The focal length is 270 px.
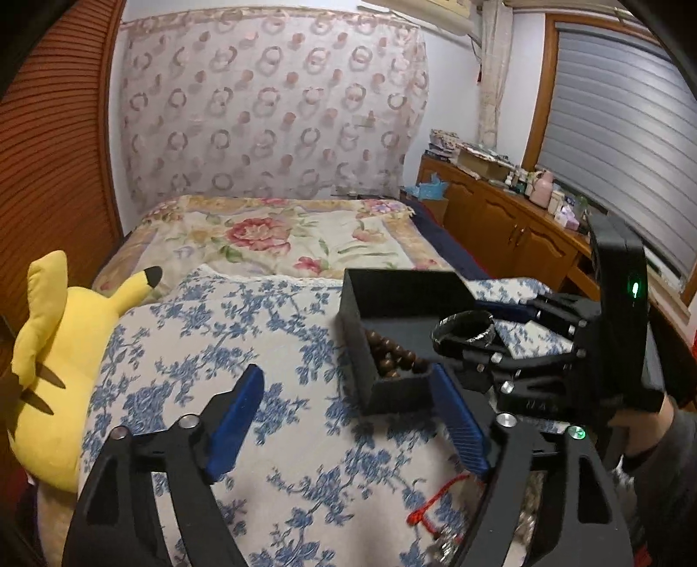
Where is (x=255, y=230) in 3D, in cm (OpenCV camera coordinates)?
(-37.3, -26.6, 100.5)

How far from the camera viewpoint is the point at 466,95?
5.447 feet

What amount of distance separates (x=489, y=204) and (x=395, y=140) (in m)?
0.91

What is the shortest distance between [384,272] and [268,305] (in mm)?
129

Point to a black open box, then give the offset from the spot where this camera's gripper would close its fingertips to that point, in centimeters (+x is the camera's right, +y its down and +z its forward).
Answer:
(394, 289), offset (4.9, -4.2, 14.7)

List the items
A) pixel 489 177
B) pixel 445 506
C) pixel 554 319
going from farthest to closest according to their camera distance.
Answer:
pixel 489 177
pixel 554 319
pixel 445 506

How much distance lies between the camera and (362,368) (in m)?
0.20

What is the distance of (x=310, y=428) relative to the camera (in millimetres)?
186

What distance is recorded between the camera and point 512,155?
155.0cm

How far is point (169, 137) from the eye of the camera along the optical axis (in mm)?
1307

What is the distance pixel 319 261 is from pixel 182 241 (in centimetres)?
52.2

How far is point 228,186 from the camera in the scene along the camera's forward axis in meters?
1.71

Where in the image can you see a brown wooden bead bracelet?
(390, 358)

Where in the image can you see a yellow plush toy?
[52,358]

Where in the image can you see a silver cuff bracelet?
[464,329]

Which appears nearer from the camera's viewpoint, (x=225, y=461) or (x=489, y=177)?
(x=225, y=461)

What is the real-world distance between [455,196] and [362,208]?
87.0 centimetres

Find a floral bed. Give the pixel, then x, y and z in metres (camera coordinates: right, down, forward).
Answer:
(269, 235), at (-0.300, -0.232, 0.976)

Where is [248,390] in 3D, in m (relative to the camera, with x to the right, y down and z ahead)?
(-0.040, 0.037, 0.097)

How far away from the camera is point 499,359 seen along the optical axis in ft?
0.48

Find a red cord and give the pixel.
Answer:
(415,517)

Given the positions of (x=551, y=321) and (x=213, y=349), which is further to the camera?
(x=213, y=349)

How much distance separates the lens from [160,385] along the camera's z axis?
0.18 meters
